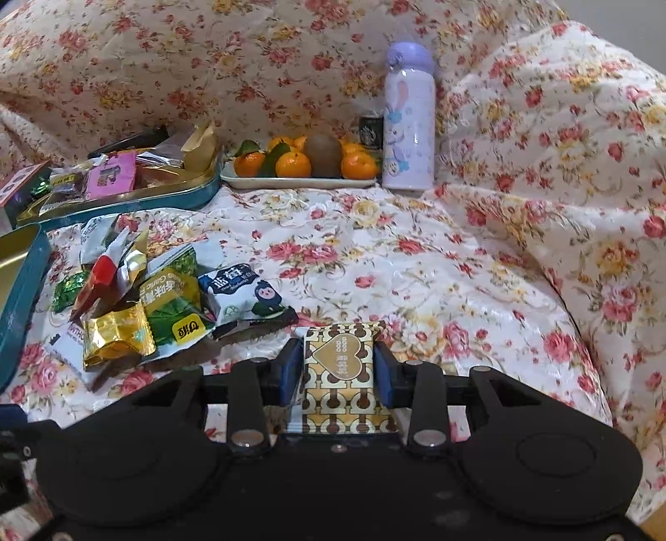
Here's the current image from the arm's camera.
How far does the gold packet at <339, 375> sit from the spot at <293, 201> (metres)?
The gold packet at <339, 375> lies at a distance from the spot at <293, 201> of about 0.224 metres.
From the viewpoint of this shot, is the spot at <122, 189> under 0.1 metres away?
No
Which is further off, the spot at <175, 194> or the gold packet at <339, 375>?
In terms of distance to the camera, between the spot at <175, 194> and the gold packet at <339, 375> the larger belongs to the spot at <175, 194>.
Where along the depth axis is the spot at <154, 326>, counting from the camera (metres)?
In camera coordinates, the spot at <154, 326> has a depth of 0.147 metres.
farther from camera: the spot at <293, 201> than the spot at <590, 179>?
Yes
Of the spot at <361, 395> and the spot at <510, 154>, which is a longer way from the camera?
Checking the spot at <361, 395> against the spot at <510, 154>, the farther from the camera turns out to be the spot at <510, 154>.
